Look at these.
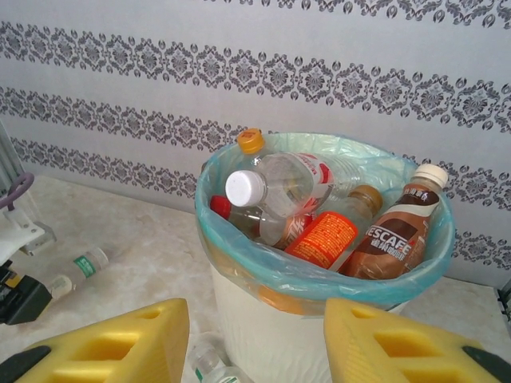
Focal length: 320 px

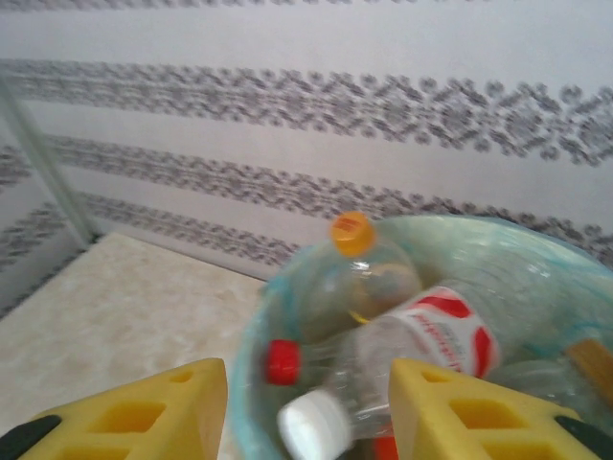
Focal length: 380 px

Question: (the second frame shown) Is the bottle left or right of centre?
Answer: Right

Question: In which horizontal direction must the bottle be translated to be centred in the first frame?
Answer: Left

